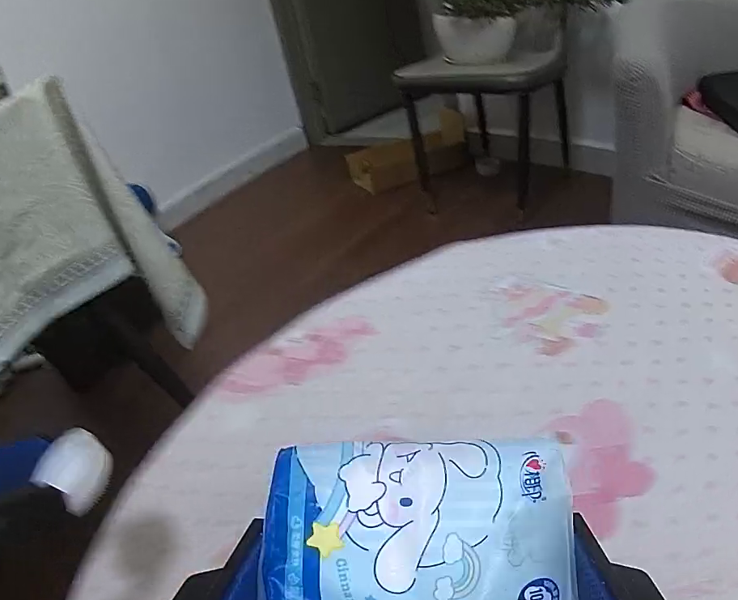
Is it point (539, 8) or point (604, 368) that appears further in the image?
point (539, 8)

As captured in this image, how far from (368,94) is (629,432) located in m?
2.572

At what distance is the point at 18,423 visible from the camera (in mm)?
1164

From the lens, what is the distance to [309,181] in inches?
76.62

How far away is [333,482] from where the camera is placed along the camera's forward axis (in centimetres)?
10.9

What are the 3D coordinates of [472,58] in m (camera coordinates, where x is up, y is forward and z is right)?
(0.658, 1.206, 0.257)

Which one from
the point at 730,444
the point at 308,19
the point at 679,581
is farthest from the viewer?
the point at 308,19

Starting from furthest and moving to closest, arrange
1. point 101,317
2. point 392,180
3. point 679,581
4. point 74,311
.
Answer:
point 392,180
point 74,311
point 101,317
point 679,581

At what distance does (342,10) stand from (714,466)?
2541 mm

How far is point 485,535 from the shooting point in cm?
9.6

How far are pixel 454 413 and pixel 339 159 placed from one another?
200.3cm

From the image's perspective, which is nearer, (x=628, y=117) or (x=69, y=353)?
(x=628, y=117)

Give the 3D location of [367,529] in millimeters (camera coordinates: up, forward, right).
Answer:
(-50, 100, -1)

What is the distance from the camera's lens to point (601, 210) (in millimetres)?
1297

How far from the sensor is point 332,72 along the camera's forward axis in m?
2.271

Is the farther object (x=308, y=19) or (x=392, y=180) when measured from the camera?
(x=308, y=19)

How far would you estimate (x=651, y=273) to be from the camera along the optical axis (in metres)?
0.233

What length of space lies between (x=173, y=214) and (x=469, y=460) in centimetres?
204.6

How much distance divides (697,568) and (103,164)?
2.182 ft

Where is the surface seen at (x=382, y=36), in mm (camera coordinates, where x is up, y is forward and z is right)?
(1423, 2398, 39)

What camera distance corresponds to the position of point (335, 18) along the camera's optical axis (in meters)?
2.163

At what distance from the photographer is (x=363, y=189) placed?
68.38 inches

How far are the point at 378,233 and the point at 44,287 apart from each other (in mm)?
1019
